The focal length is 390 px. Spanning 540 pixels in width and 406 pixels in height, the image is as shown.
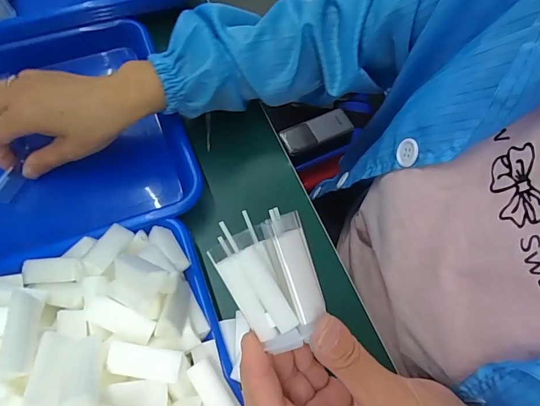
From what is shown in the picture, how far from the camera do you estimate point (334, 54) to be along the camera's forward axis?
35.3 cm

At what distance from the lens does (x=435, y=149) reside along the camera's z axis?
0.253 metres

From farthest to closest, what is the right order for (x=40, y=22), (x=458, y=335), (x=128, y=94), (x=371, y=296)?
1. (x=40, y=22)
2. (x=371, y=296)
3. (x=128, y=94)
4. (x=458, y=335)

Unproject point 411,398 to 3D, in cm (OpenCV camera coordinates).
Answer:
(7.0, 9.7, 19.1)

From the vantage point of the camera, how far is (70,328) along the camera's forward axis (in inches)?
10.43

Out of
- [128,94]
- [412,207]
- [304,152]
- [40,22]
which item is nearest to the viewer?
[412,207]

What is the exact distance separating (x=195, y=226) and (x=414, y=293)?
0.664 ft

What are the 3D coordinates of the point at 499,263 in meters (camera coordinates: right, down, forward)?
(0.130, 0.034, 0.218)

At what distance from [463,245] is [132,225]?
0.248 meters

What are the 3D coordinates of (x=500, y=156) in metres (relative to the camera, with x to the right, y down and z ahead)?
(0.134, -0.027, 0.222)

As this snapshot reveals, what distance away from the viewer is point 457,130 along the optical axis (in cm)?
24.0

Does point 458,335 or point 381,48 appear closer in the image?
point 458,335

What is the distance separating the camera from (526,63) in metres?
0.188

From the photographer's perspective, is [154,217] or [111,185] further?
[111,185]

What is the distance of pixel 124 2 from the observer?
16.40 inches

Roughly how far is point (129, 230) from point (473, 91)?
267mm

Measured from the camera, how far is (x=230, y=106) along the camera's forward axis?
1.236 feet

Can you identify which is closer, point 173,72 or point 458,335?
point 458,335

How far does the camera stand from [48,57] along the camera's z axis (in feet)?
1.378

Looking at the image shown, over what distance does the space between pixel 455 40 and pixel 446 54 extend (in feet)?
0.044

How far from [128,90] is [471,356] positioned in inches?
12.44

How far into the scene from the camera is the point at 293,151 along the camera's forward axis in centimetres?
64.5

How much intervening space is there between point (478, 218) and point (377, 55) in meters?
0.174
